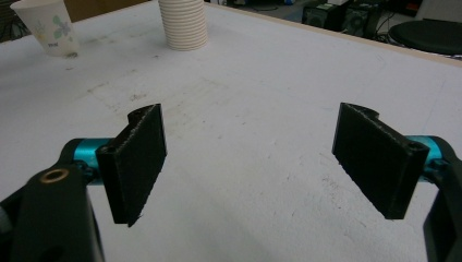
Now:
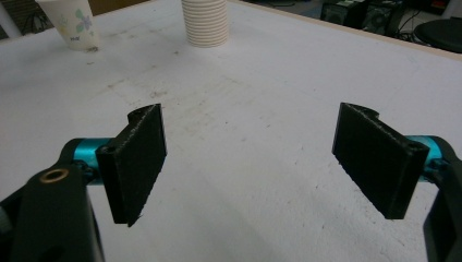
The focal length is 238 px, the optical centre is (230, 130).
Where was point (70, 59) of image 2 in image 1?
[48, 65]
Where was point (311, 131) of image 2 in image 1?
[284, 127]
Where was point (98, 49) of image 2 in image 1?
[78, 55]
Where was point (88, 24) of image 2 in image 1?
[67, 30]
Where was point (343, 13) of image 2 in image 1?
[323, 16]
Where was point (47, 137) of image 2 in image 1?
[24, 142]
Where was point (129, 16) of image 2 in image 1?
[109, 22]
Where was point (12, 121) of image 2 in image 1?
out of view
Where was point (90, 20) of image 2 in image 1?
[69, 26]
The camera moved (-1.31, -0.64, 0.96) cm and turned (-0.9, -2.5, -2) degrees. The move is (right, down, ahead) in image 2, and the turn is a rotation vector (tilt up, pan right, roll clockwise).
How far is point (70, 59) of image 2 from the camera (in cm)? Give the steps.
Same point in image 1: (48, 65)
Lens distortion: small
Corrected for the turn = (48, 65) rotated by (0.9, 2.5, 2) degrees = (66, 57)
Parallax in x = 66 - 70 = -4 px, too small to triangulate
Depth by eye: about 38.8 cm
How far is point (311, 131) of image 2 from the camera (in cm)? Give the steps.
Same point in image 1: (284, 127)
Lens distortion: small
Corrected for the turn = (284, 127) rotated by (0.9, 2.5, 2) degrees = (295, 125)
Parallax in x = 295 - 311 = -16 px
Pixels from centre = 295 - 230 = 65 px
Depth = (focal length * move right - pixels from centre * move ahead) / parallax = (238 * (-1.31) - 65 * 0.96) / (-16) = (-311.78 - 62.4) / (-16) = -374.18 / (-16) = 23.4 cm
